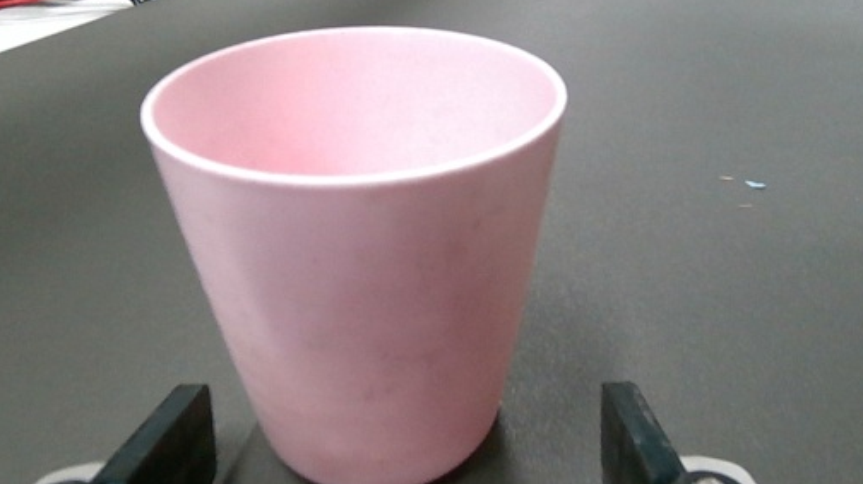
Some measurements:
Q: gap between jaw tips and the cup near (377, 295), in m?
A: ~0.077 meters
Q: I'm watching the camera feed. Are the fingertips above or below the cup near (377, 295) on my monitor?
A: below
